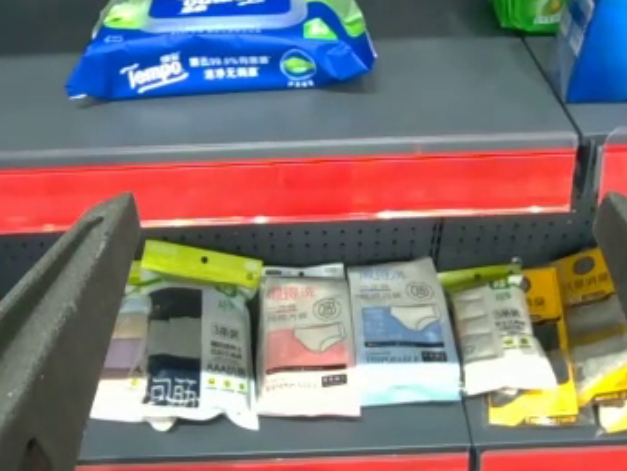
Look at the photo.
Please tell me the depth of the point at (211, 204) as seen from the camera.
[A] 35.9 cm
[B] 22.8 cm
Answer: A
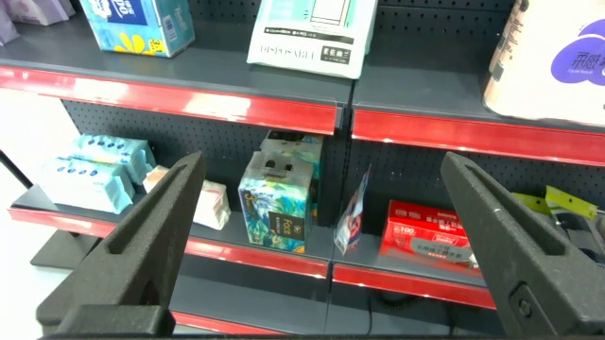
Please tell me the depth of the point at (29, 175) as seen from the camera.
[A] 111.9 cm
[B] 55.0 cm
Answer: A
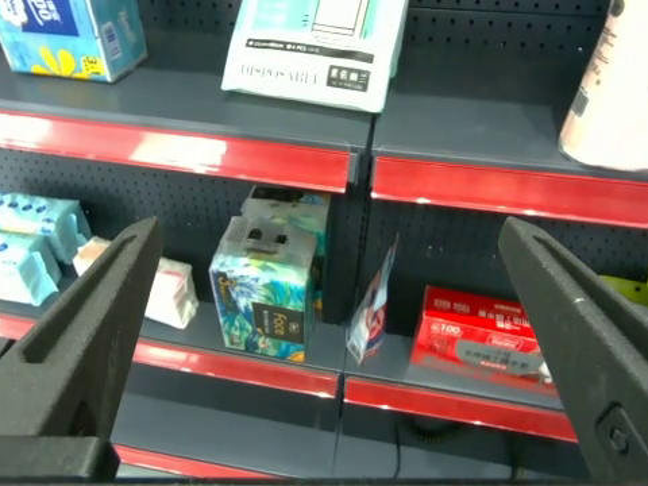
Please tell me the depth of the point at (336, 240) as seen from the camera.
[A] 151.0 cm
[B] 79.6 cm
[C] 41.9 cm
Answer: B
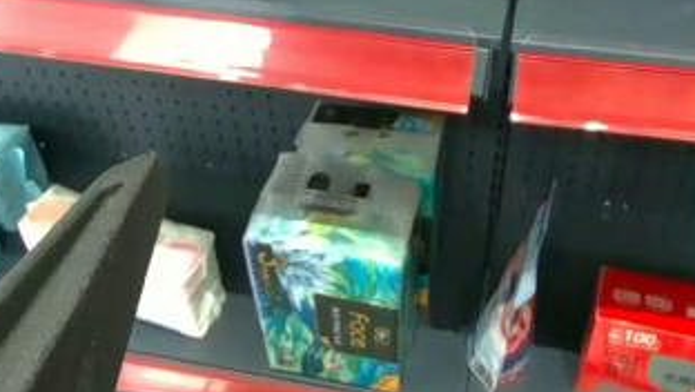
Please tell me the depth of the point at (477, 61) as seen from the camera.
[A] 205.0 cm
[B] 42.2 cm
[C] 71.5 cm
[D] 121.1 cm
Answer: B
